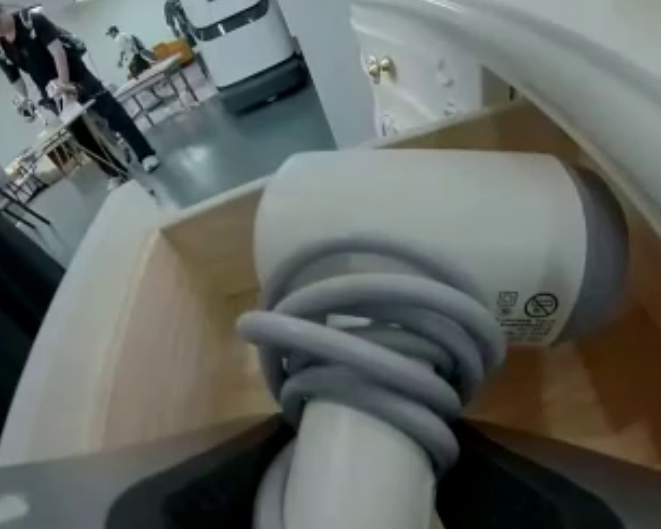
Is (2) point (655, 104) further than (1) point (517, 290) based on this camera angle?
No

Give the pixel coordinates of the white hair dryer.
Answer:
(422, 249)

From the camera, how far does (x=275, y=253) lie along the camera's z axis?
0.103m

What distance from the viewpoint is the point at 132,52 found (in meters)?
3.436

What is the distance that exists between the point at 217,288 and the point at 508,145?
0.701 feet

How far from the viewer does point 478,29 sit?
11.7cm

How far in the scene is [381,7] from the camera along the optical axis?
247 millimetres

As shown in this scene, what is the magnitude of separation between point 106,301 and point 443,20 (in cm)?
22.8

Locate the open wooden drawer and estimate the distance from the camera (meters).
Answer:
(145, 335), 0.156 meters

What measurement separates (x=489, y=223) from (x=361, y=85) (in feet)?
3.916

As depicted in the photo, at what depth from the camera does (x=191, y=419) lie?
16.4 centimetres

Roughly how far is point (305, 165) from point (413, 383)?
0.075 metres

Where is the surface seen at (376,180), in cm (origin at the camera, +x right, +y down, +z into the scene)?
(1.4, -2.6, 9.8)

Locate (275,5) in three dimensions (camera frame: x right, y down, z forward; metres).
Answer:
(-0.421, -1.775, 1.907)

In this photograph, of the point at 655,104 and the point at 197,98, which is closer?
the point at 655,104

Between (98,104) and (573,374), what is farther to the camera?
(98,104)

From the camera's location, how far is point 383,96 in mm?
404

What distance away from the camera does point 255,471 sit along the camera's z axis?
6.7cm

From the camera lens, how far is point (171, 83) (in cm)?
311.7
